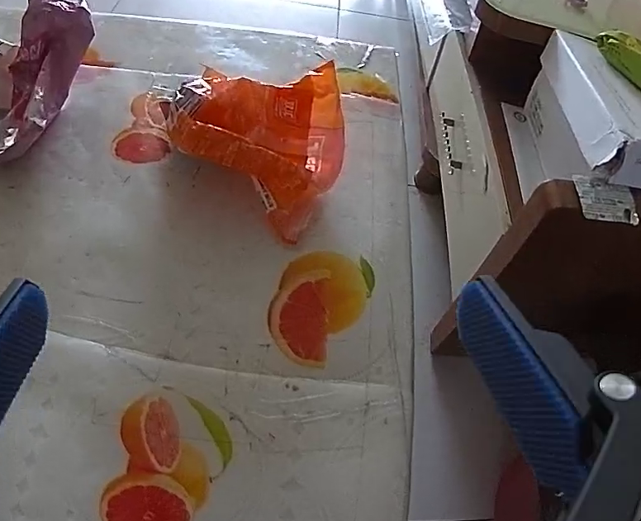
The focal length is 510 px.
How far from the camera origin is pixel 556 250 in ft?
1.640

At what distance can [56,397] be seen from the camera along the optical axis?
8.95 inches

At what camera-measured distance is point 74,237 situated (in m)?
0.277

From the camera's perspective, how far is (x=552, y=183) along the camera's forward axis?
1.546ft

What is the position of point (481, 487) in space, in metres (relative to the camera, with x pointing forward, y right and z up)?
(0.667, 0.237, -0.341)

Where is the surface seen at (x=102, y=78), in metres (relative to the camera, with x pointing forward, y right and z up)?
(0.351, -0.169, 0.137)

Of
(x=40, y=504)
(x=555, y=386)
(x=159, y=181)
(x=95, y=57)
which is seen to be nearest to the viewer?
(x=555, y=386)

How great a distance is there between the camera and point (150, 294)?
0.268m

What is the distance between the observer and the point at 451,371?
0.753 metres

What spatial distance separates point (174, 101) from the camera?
0.281m

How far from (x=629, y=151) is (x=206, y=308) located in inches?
17.19

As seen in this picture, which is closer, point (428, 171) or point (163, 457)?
point (163, 457)

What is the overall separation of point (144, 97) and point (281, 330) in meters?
0.206

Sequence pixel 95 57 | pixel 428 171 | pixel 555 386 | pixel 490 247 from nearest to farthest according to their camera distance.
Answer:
pixel 555 386 → pixel 95 57 → pixel 490 247 → pixel 428 171

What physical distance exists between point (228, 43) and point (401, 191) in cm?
19.9

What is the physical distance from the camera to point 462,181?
713 millimetres

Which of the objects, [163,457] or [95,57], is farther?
[95,57]

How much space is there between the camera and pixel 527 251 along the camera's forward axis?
513 mm

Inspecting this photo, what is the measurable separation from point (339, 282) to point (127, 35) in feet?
0.930

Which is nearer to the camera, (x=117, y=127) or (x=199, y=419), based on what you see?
(x=199, y=419)

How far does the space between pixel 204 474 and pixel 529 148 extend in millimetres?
591

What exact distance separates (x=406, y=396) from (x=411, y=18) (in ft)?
4.122

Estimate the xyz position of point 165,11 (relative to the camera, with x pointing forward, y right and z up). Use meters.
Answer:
(1.128, -0.388, 0.619)
